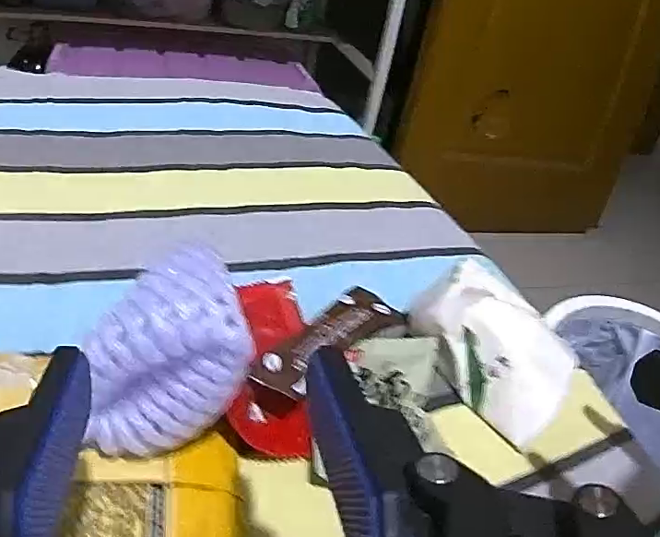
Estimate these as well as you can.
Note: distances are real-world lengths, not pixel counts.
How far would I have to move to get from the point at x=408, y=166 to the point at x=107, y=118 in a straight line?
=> approximately 94.0 centimetres
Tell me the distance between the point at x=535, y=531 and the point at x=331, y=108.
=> approximately 46.1 centimetres
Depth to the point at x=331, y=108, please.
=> approximately 49.9 centimetres
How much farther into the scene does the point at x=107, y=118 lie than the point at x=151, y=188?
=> approximately 5.4 centimetres
